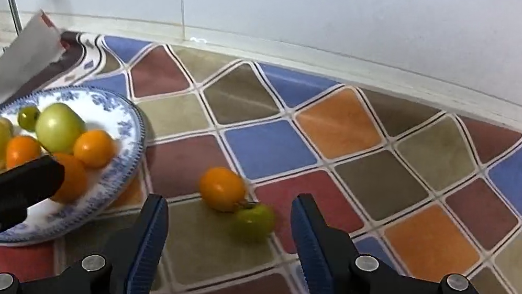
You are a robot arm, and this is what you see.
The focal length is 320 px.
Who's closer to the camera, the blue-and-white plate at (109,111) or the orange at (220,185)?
orange
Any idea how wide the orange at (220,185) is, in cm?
3.4
